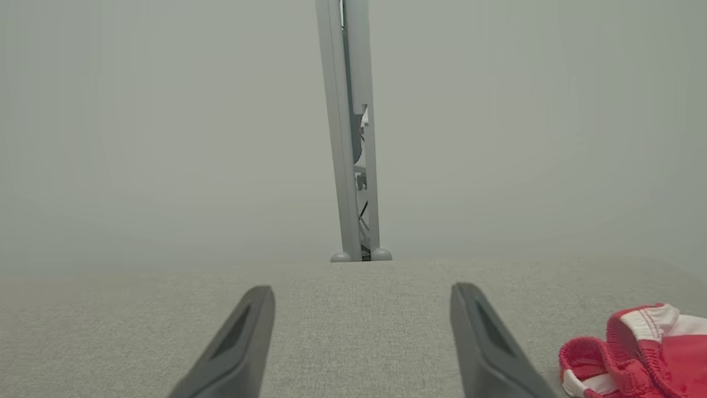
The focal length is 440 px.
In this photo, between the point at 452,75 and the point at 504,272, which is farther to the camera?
the point at 452,75

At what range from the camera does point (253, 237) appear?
0.808 m

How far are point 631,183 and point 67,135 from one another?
3.132 ft

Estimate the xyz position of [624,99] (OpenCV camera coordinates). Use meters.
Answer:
(0.422, -0.154, 0.697)

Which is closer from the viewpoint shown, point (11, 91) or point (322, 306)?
point (322, 306)

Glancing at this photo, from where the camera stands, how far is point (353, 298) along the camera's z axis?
419 mm

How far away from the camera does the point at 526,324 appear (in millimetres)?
360

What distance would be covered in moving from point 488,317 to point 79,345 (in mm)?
407

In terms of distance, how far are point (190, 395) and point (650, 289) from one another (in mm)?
475

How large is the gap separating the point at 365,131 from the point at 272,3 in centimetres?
23.2

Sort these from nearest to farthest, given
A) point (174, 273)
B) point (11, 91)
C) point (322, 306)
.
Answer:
point (322, 306) → point (174, 273) → point (11, 91)

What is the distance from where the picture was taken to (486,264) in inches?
19.11

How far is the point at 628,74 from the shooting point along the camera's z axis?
68.5 centimetres

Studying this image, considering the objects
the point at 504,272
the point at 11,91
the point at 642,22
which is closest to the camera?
the point at 504,272

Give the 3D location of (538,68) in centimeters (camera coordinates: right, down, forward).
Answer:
(28.1, -19.6, 69.4)

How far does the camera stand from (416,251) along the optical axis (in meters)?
0.816

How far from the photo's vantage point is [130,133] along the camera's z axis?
2.471 feet

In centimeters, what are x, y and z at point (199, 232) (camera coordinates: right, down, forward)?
(-28.6, 6.3, 80.6)

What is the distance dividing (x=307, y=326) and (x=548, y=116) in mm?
545

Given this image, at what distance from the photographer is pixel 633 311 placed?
276 mm

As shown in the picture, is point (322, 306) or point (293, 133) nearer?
point (322, 306)

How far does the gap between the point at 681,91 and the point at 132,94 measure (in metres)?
0.864

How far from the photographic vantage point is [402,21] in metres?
0.690
